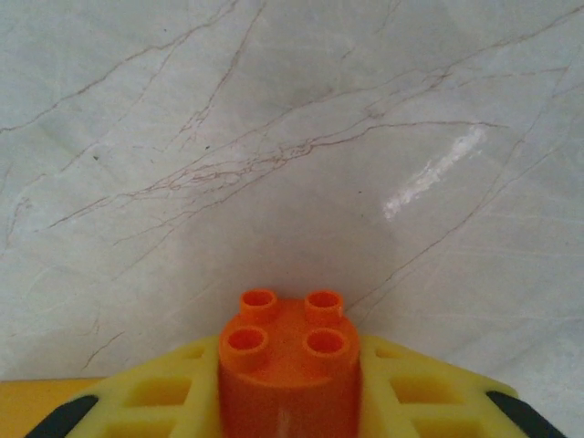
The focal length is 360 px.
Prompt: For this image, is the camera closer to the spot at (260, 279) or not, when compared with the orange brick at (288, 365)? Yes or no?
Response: no

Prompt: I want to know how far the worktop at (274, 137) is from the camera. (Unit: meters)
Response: about 0.082 m

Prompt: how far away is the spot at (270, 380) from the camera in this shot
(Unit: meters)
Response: about 0.070 m

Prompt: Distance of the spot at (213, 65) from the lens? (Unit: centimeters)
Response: about 7.7 cm

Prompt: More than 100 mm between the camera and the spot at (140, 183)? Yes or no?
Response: no

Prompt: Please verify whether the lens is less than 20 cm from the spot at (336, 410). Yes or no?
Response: yes

